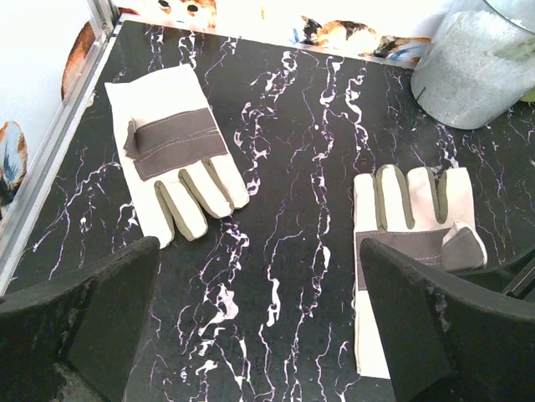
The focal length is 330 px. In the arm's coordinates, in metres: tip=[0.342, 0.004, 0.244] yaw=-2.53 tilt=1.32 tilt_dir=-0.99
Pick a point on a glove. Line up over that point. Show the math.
Glove: at (177, 162)
Where the gripper would land: (237, 313)
Error right in the image ≈ -0.082 m
Error up in the image ≈ 0.177 m
Image right, in the arm's axes = (cos(yaw), sin(yaw)) = (cos(-2.53), sin(-2.53)) = (-0.819, -0.574)
Image up, in the arm's axes = (-sin(yaw), cos(yaw)) = (0.574, -0.819)
Move = error right · image right + error up · image up = -0.082 · (-0.819, -0.574) + 0.177 · (0.574, -0.819) = (0.169, -0.098) m
Goal = tip + move = (0.342, 0.004) + (0.169, -0.098) = (0.511, -0.094) m
Distance to move = √(0.169² + (-0.098)²) = 0.195 m
Lined up to begin with (within 0.02 m)? 0.195 ≥ 0.02, so no
